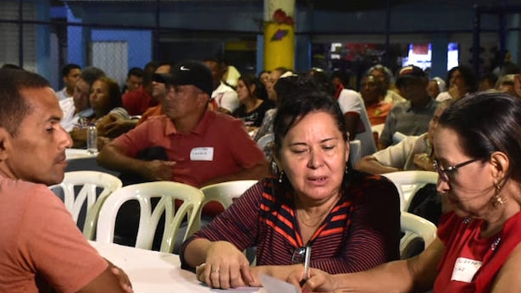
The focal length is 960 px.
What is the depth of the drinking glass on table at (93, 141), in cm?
698.4
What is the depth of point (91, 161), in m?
6.406
